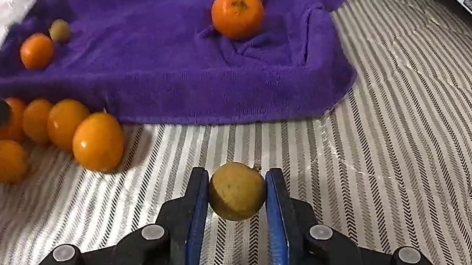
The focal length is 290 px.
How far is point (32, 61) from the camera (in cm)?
25.1
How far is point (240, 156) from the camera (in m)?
0.166
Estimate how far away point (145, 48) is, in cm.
25.7
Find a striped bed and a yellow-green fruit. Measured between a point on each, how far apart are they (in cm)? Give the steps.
Striped bed: at (421, 159), depth ≈ 14.5 cm
Yellow-green fruit: at (236, 191), depth ≈ 10.8 cm
Difference across the image ≈ 10.9 cm
Depth difference = 14.5 − 10.8 = 3.7 cm
Distance = √(difference across the image² + depth difference²) = √(10.9² + 3.7²) = 11.5 cm
